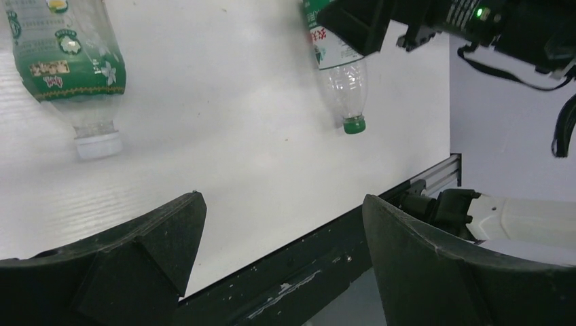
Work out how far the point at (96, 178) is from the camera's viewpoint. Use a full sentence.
The point at (96, 178) sits 26.0 centimeters from the camera.
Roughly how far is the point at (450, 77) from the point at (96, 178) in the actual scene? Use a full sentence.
As the crow flies, the point at (450, 77) to the point at (96, 178) is 79.5 centimeters.
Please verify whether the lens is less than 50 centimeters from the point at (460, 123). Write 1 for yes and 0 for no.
0
